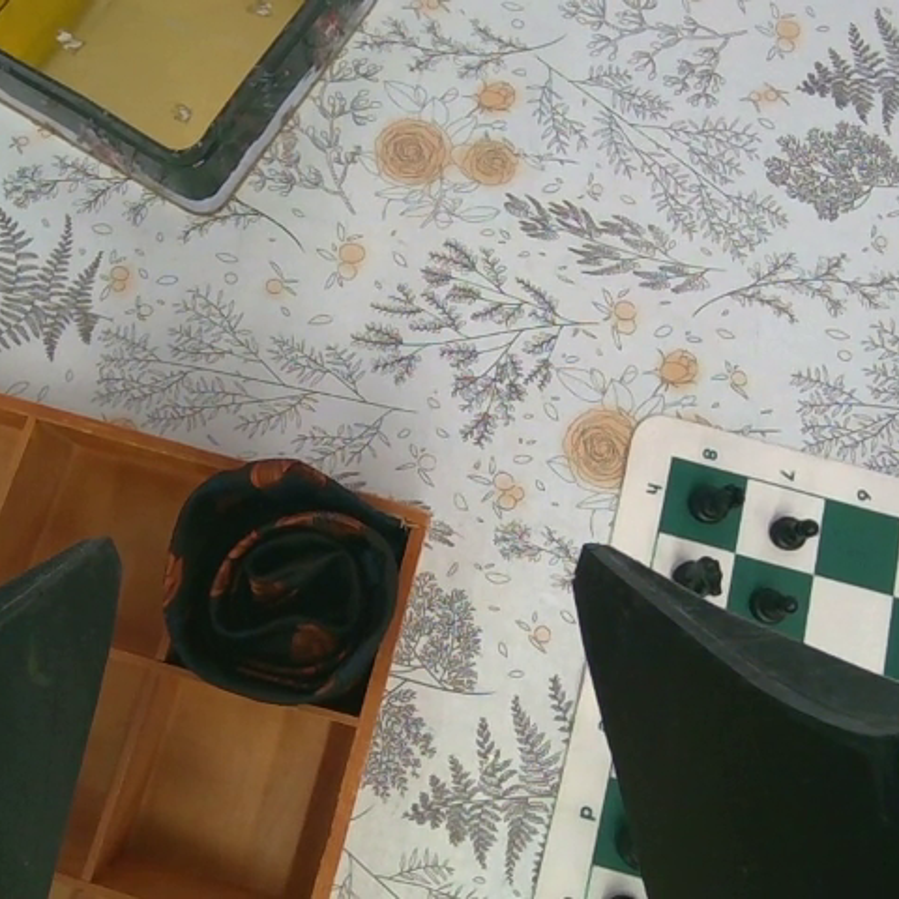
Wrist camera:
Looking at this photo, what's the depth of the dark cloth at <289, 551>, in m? 0.318 m
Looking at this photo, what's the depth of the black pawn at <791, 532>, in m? 0.364 m
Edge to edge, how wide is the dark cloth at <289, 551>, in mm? 85 mm
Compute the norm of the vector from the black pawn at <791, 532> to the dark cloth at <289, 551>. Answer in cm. 22.8 cm
